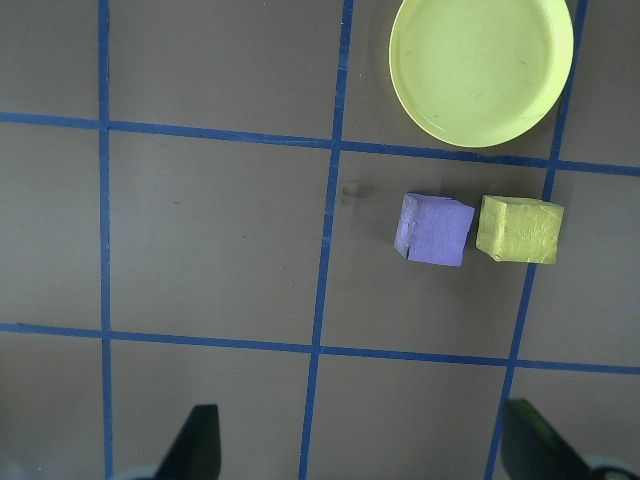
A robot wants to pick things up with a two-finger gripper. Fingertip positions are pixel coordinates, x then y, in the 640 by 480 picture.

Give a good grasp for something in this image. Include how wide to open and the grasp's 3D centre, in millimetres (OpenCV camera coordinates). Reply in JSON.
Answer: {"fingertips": [[511, 266], [517, 185]], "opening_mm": 87, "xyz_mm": [202, -13, 489]}

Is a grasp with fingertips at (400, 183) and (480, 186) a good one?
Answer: No

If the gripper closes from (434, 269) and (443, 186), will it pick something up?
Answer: Yes

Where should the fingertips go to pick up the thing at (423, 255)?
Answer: [[391, 219], [472, 234]]

